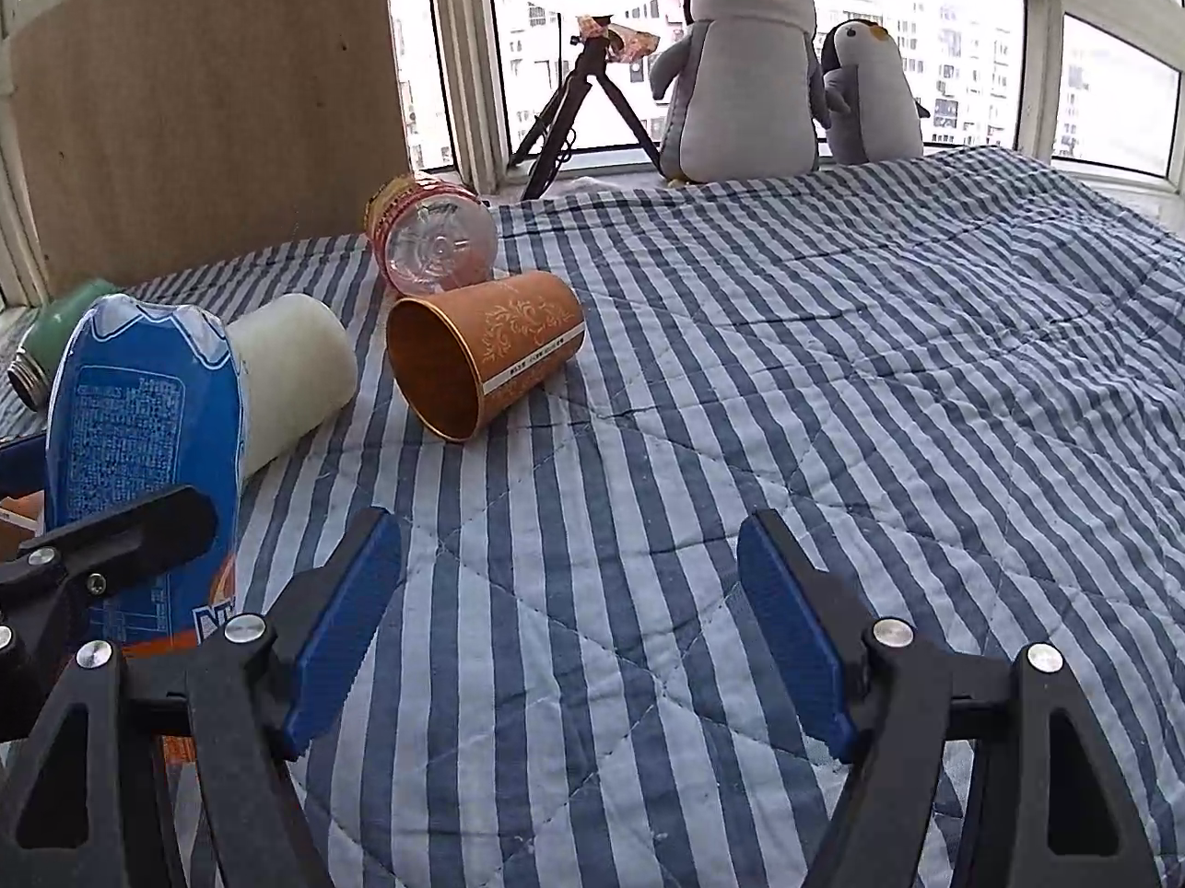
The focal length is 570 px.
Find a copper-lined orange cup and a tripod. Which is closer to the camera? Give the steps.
Copper-lined orange cup: pixel (474, 347), depth ≈ 23.8 cm
Tripod: pixel (556, 119), depth ≈ 51.6 cm
Compare the depths: 23.8 < 51.6
Closer: copper-lined orange cup
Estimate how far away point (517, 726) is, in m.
0.150
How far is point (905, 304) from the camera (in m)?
0.333
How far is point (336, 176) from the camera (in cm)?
52.8
